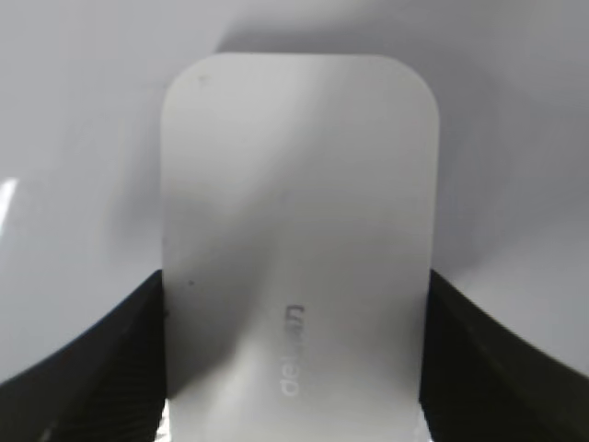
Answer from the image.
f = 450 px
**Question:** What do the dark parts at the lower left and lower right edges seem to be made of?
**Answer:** They seem to be made of black plastic or rubber.

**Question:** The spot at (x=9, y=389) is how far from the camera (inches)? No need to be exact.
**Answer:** roughly 3 inches

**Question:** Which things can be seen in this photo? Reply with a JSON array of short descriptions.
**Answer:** ["pale grey rounded rectangular object", "two black gripper fingers", "light grey surface"]

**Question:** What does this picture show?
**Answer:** A smooth, pale rectangular object with rounded corners and faint lettering is seen close up between two dark gripper fingers, above a light, slightly shiny surface.

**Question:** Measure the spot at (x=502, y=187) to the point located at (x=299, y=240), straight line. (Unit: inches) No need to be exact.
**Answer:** roughly 3 inches

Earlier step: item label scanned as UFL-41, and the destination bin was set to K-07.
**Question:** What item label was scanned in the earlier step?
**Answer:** UFL-41

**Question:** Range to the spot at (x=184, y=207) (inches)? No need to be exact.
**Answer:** roughly 4 inches

